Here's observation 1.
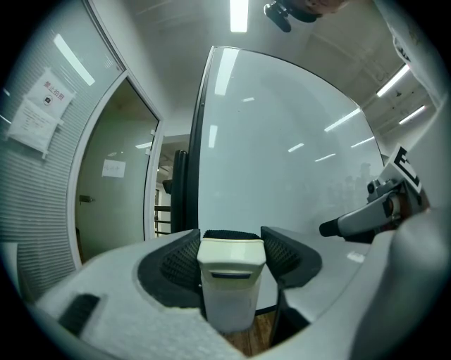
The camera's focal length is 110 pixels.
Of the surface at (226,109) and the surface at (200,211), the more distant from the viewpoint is the surface at (226,109).
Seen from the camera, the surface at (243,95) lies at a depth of 21.1 centimeters.
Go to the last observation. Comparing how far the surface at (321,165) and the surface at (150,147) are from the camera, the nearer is the surface at (321,165).
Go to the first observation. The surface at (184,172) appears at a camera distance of 15.4 centimeters.
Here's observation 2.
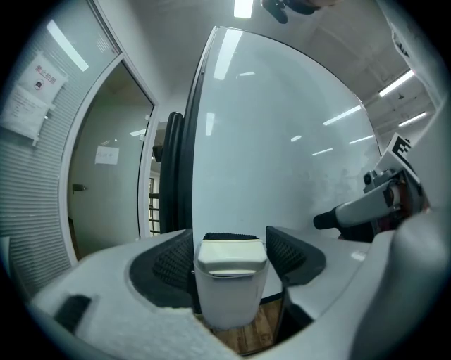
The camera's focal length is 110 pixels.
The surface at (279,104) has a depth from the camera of 16.9 centimeters.
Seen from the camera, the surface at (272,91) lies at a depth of 17.1 centimeters.
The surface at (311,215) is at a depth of 15.7 centimeters.
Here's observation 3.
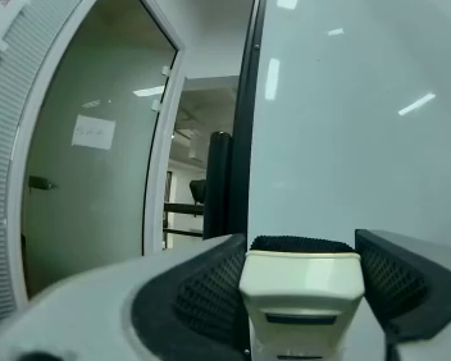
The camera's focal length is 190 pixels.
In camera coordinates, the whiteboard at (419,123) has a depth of 14.3 centimeters.
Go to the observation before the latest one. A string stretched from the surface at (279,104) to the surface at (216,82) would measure 12.5 centimeters.
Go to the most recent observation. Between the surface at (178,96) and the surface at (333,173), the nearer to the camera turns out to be the surface at (333,173).
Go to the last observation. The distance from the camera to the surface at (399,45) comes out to 14.9 centimeters.
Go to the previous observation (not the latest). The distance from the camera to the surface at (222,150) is 14.2 centimeters.
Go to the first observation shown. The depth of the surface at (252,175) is 17.4 centimeters.
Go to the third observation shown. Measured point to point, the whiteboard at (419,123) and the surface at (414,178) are 7.1 centimeters apart.
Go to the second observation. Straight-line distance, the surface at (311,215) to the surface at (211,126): 22.5 centimeters.
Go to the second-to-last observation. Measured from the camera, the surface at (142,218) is 110.1 centimeters away.
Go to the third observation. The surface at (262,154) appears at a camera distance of 18.6 centimeters.
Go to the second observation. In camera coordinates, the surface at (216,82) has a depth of 15.3 centimeters.
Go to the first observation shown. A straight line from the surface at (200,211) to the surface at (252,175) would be 10.1 centimeters long.
